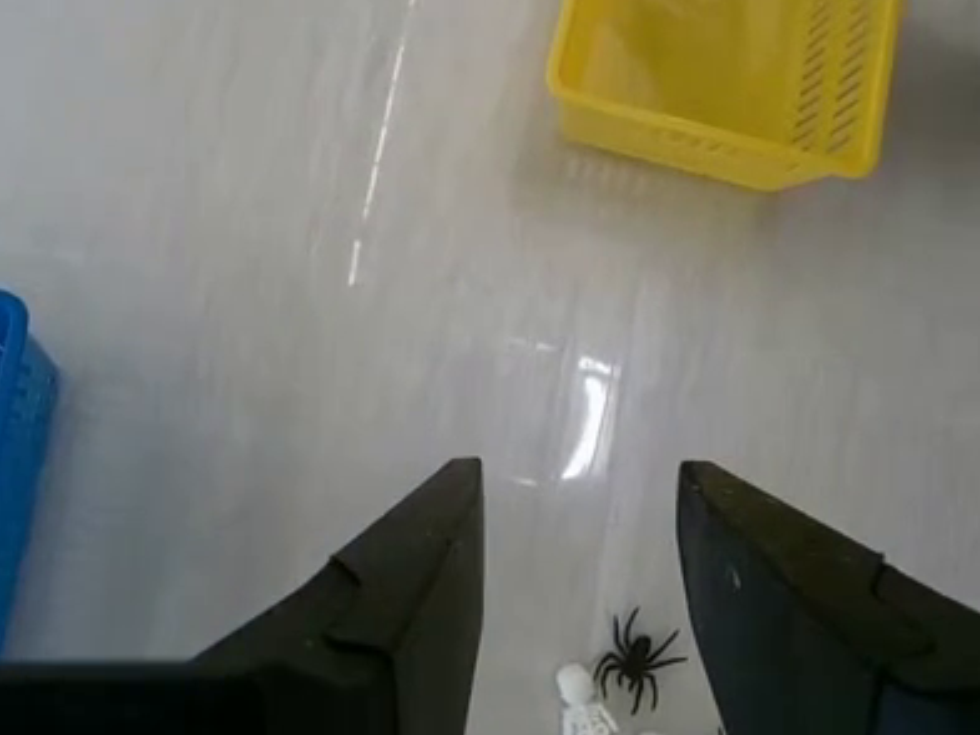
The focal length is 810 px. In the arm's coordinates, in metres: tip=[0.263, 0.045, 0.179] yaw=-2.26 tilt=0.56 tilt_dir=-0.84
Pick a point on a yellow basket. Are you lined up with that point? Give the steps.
Yellow basket: pixel (729, 33)
Where the gripper would land: (494, 512)
Gap right in the picture ~ 0.096 m
Gap up in the picture ~ 0.192 m
Picture right, in the arm's axes = (cos(yaw), sin(yaw)) = (cos(-2.26), sin(-2.26)) = (-0.636, -0.772)
Picture up, in the arm's axes = (-sin(yaw), cos(yaw)) = (0.772, -0.636)
Move = gap right * picture right + gap up * picture up = 0.096 * (-0.636, -0.772) + 0.192 * (0.772, -0.636) = (0.087, -0.196) m
New position = tip + move = (0.263, 0.045) + (0.087, -0.196) = (0.350, -0.151) m
Length of the move = sqrt(0.087**2 + (-0.196)**2) = 0.214 m
Lined up (within 0.02 m)? 0.214 >= 0.02, so no
